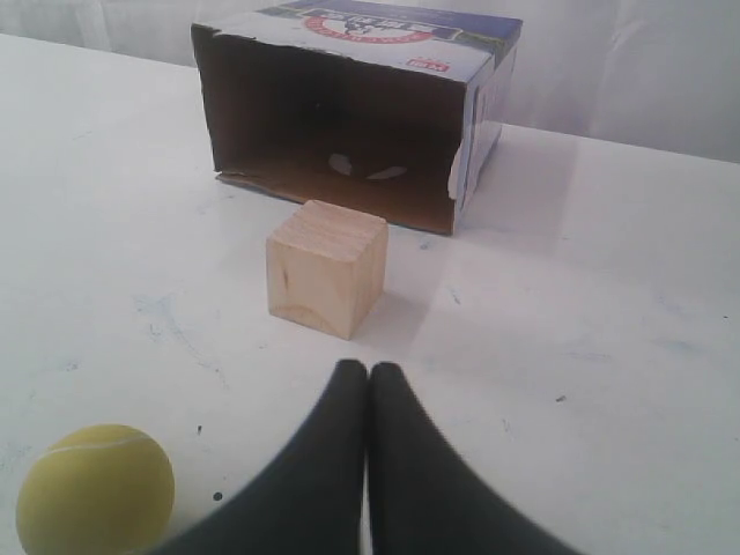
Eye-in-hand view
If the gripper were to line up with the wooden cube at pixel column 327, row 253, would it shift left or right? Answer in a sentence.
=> The wooden cube at pixel column 327, row 253 lies to the gripper's left.
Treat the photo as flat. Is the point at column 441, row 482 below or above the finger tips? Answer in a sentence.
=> In the photo, the point at column 441, row 482 is below the finger tips.
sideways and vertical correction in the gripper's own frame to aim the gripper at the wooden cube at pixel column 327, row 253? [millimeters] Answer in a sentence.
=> The alignment correction needed for the wooden cube at pixel column 327, row 253 in the end effector's frame is 21 mm to the left and 46 mm down.
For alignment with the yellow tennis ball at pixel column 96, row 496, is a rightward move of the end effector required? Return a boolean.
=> False
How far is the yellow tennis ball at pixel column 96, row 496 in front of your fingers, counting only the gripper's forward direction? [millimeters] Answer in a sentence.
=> Counting only the direction the gripper points, the yellow tennis ball at pixel column 96, row 496 is ahead of the jaw tips by 69 mm.
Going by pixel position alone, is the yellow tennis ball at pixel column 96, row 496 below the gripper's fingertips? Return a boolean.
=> True.
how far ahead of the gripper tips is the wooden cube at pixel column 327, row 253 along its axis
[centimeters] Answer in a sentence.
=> The axial distance from the jaws to the wooden cube at pixel column 327, row 253 is 21.5 cm.
